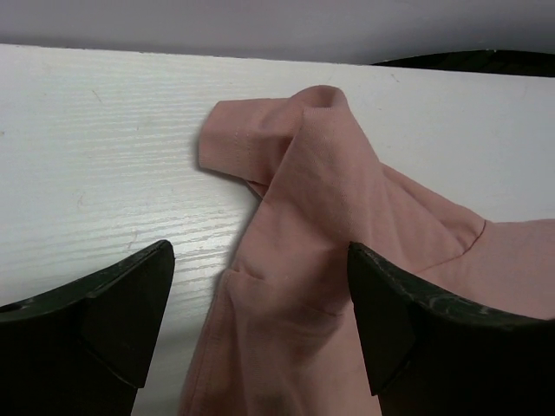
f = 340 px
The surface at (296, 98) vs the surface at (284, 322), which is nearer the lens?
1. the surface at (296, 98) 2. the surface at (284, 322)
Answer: 2
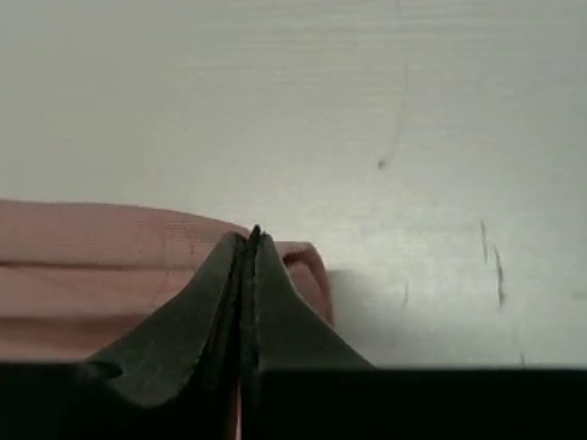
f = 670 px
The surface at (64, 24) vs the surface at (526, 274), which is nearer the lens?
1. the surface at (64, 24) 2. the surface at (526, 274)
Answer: 2
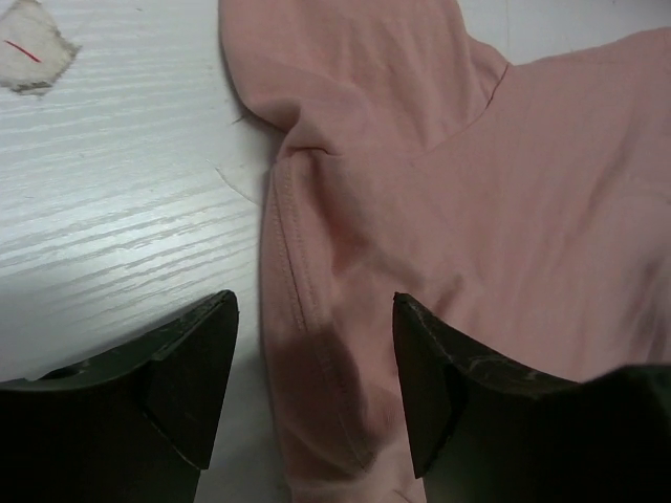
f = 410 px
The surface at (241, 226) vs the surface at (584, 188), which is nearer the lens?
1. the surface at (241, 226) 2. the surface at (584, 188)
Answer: 1
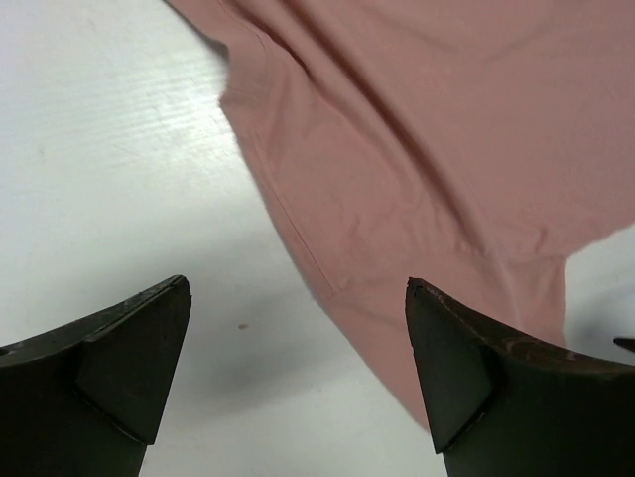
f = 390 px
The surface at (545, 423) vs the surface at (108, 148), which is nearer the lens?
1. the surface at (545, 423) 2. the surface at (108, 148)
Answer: 1
